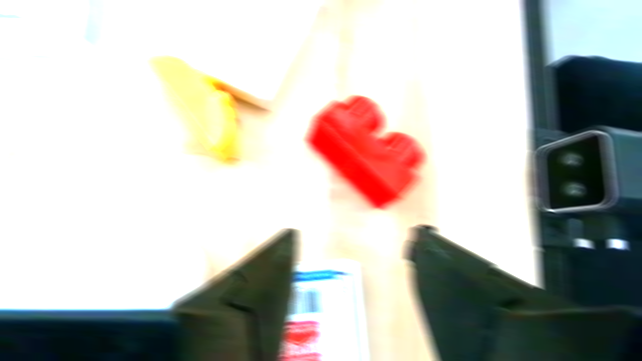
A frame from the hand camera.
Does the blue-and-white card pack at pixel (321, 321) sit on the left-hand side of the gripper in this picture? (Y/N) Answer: Y.
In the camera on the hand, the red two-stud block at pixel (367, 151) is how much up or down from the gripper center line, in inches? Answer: Up: 0.4 inches.
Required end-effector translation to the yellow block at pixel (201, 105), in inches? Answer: Left: 3.0 inches; up: 1.4 inches; forward: 3.1 inches.
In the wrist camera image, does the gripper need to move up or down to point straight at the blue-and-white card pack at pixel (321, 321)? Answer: Down.
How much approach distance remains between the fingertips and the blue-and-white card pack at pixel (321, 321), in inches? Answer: 1.5 inches.
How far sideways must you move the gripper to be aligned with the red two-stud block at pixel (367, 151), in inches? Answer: Right: 0.5 inches.
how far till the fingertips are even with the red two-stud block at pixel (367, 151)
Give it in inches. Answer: 2.9 inches.
